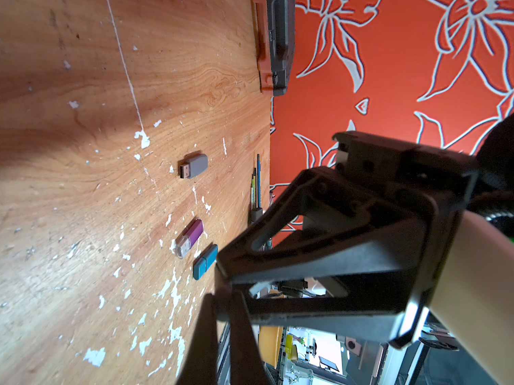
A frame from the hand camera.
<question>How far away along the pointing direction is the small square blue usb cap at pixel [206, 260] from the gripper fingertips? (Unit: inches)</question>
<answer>5.7</answer>
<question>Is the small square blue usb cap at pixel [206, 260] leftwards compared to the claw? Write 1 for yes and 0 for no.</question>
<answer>1</answer>
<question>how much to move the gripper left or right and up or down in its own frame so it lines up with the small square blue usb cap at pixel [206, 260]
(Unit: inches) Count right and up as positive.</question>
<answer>[-0.9, -5.0]</answer>
